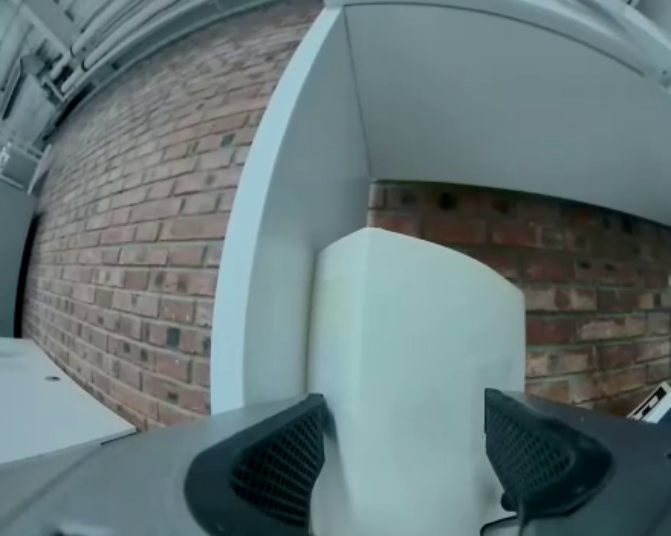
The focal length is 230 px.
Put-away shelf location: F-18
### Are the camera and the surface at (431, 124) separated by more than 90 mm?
yes

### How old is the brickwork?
Can't tell from the photo.

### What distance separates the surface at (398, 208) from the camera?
393 mm

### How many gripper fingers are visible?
There are two gripper fingers visible.

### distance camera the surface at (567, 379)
243 mm

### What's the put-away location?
Shelf location F-18

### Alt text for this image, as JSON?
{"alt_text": "Wrist-camera view of two dark gripper fingers around a white object in a white shelf, with red brick behind."}

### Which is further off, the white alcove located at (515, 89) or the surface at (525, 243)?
the surface at (525, 243)

